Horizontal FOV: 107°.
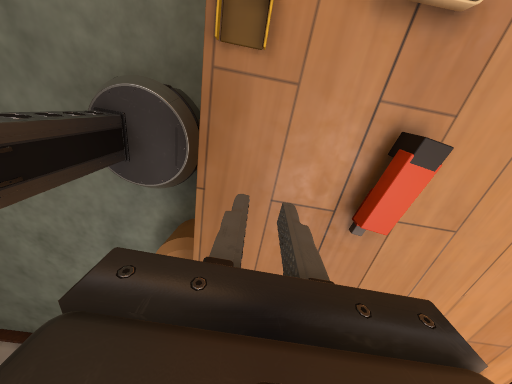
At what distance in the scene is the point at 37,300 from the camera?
1.803 metres

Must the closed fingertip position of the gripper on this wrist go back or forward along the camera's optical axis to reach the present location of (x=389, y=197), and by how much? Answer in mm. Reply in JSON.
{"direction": "forward", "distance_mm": 131}

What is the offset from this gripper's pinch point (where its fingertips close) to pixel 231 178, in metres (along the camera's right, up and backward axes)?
(-0.048, 0.037, -0.174)

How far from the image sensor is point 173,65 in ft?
3.248

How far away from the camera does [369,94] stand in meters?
0.268

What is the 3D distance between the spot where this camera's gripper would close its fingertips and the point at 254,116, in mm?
183

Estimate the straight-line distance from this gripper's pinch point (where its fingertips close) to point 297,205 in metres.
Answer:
0.205

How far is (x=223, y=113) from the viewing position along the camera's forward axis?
28.3cm

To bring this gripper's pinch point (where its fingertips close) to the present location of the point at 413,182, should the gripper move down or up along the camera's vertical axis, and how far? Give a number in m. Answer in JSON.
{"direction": "up", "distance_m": 0.027}

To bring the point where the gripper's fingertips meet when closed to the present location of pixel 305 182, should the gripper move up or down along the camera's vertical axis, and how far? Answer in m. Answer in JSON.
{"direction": "up", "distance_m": 0.030}

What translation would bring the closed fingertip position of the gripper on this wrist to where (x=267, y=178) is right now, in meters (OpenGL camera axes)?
(0.014, 0.037, -0.172)

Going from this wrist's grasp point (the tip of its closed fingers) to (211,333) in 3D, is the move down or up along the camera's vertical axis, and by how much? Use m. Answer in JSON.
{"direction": "down", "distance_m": 0.020}

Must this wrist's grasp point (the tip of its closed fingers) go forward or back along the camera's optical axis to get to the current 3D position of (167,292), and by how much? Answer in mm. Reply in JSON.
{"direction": "back", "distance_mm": 101}

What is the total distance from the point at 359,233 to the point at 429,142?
17.7 cm

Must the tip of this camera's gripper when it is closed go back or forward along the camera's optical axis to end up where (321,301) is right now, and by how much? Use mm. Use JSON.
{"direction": "back", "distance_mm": 94}

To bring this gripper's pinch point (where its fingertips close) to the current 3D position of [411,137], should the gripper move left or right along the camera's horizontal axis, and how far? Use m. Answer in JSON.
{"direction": "right", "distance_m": 0.212}

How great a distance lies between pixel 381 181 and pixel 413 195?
1.82 inches

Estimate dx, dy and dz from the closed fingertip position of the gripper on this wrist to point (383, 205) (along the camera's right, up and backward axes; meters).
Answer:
(0.189, -0.007, -0.137)

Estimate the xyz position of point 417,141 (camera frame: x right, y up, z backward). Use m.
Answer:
(0.217, 0.068, -0.254)

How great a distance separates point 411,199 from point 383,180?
48 mm
